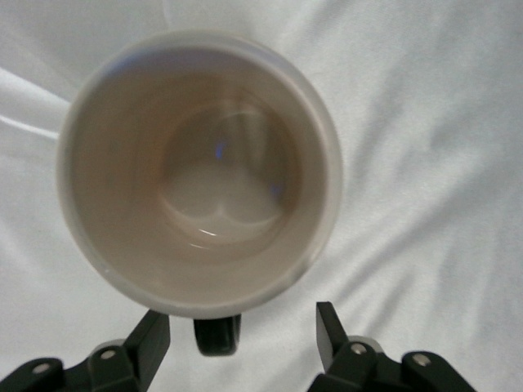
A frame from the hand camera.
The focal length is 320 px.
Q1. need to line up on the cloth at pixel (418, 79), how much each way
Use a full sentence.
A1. Before approaching the cloth at pixel (418, 79), the arm must first move 99 millimetres to the right and 124 millimetres up.

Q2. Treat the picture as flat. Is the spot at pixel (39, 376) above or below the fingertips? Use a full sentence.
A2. In the picture, the spot at pixel (39, 376) is below the fingertips.

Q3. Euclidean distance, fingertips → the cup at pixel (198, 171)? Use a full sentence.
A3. Right now, the cup at pixel (198, 171) is 77 millimetres from the gripper tips.

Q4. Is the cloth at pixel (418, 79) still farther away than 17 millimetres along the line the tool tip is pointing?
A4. Yes

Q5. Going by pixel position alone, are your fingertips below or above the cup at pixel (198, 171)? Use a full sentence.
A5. In the image, the fingertips are below the cup at pixel (198, 171).

